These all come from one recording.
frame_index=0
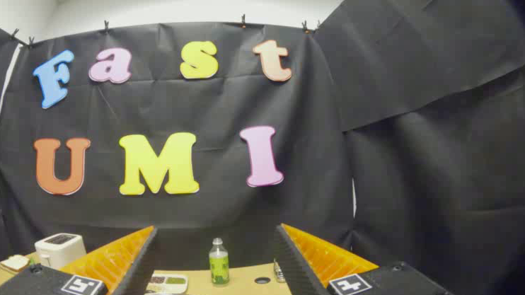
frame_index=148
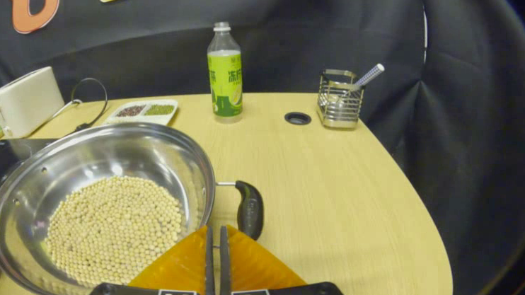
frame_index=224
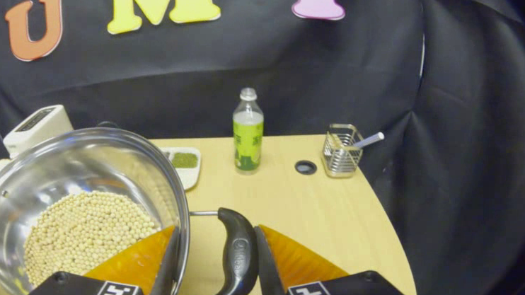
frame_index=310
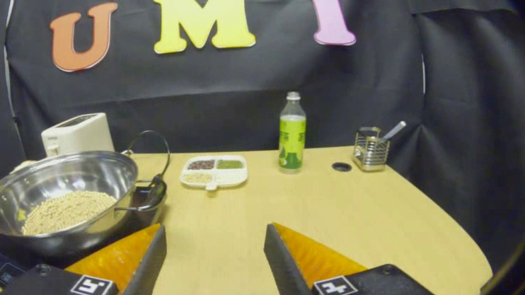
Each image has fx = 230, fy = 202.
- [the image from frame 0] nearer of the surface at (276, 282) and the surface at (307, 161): surface at (276, 282)
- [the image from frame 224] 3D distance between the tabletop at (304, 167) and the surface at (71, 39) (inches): 33.1
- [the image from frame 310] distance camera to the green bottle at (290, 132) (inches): 20.8
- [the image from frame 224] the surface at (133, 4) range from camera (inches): 18.6
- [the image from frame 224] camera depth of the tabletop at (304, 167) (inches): 22.0
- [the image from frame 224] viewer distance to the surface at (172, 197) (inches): 6.4
